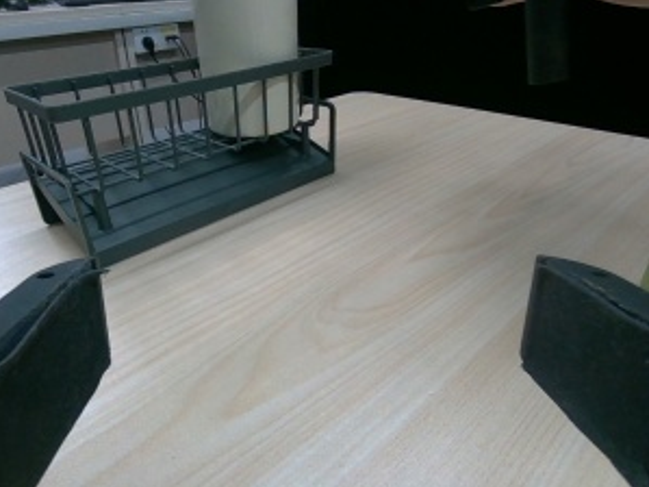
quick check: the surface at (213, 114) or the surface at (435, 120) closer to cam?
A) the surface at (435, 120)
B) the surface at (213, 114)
B)
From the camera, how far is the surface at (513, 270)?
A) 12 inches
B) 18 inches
A)
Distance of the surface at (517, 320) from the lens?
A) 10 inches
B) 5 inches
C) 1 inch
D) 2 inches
A)
